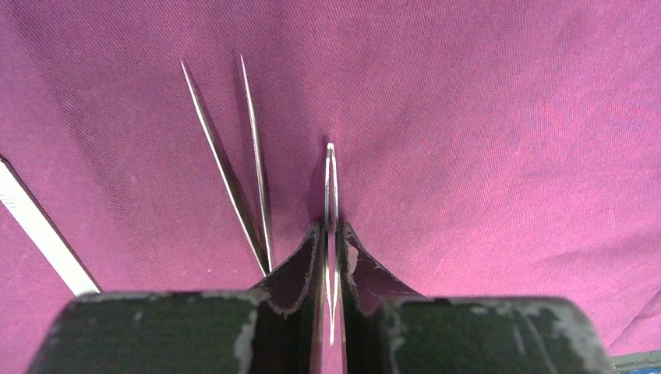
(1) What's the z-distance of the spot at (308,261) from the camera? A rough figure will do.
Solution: 10 centimeters
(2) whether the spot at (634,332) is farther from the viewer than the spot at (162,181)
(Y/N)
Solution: Y
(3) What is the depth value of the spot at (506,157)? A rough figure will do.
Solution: 14 centimeters
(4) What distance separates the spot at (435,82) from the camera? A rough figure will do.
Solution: 12 centimeters
